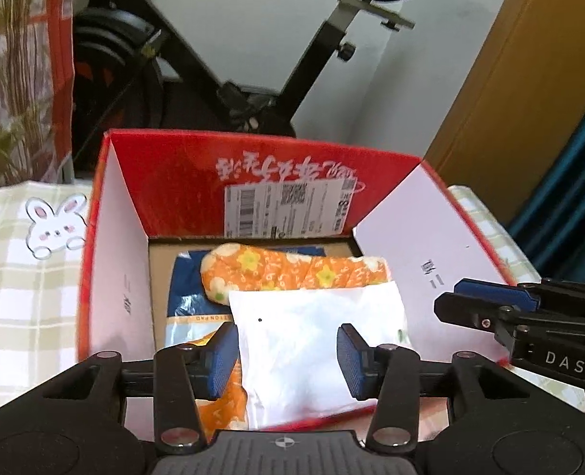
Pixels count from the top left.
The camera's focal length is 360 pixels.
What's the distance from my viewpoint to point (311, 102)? 1234 millimeters
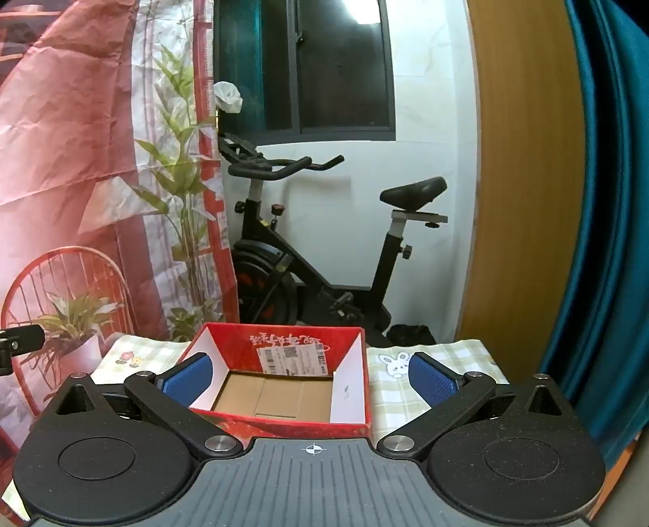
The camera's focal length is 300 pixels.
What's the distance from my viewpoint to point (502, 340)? 730 millimeters
